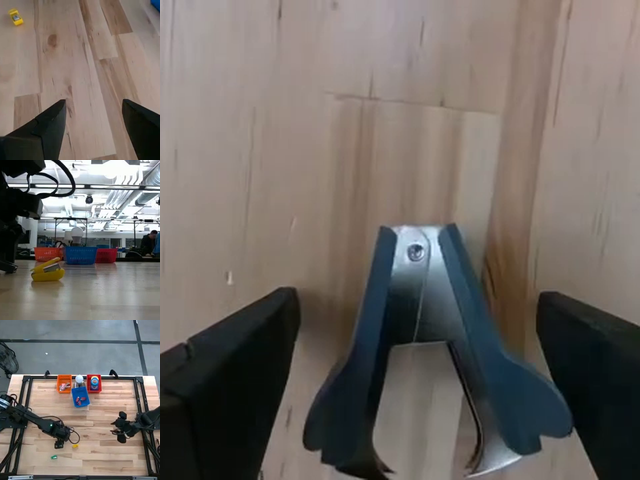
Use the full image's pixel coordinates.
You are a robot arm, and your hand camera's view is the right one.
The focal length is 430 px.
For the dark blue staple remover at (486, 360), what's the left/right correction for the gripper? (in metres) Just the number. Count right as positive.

0.01

